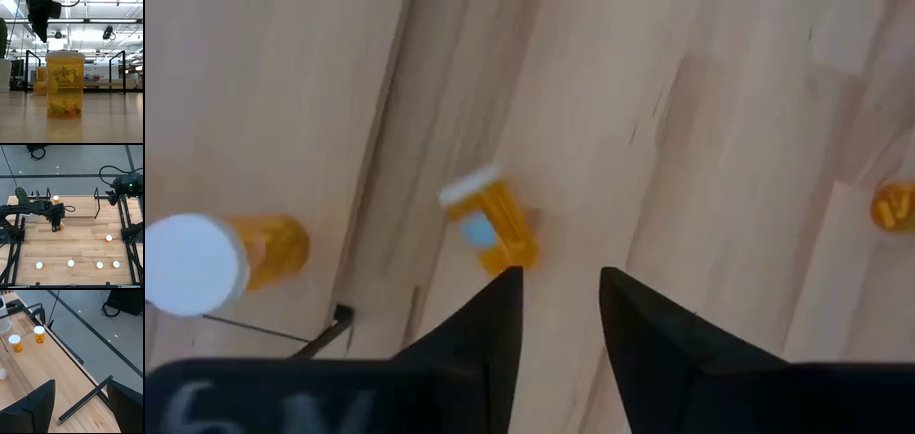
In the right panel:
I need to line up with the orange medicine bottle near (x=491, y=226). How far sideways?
4.0 cm left
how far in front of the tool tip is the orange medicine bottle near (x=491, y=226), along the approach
16.5 cm
